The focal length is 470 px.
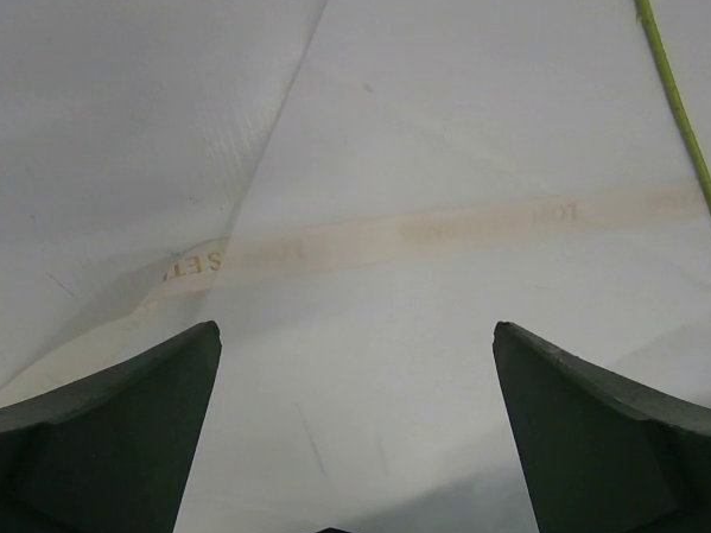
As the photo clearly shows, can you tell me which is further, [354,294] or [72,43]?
[354,294]

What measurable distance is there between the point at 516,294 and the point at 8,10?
11.23 inches

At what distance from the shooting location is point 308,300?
0.257m

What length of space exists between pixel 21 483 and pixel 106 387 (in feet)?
0.090

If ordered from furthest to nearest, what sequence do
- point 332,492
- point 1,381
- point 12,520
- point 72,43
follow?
point 332,492, point 1,381, point 72,43, point 12,520

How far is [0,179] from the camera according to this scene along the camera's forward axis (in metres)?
0.212

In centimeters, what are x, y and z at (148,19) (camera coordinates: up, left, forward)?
(10.8, 9.0, 20.6)

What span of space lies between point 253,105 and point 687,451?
0.214 metres

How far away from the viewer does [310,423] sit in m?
0.280

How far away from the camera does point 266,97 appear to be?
0.734 ft

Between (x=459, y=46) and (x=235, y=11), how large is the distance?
0.357ft

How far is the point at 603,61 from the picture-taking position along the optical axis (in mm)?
250

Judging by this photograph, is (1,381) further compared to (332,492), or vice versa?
(332,492)

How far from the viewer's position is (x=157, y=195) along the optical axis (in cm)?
22.6

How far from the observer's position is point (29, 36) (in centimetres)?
20.0

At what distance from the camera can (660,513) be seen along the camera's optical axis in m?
0.065

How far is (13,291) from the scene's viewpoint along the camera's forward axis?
0.225m

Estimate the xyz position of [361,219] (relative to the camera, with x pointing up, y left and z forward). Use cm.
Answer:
(2.5, -0.3, 25.0)

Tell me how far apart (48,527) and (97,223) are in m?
0.184

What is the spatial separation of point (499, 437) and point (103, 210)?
0.908 feet

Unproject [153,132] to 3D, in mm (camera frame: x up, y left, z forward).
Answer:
(62, 94, 218)

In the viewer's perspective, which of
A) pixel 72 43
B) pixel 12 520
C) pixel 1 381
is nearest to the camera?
pixel 12 520

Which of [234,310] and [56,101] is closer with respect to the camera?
[56,101]
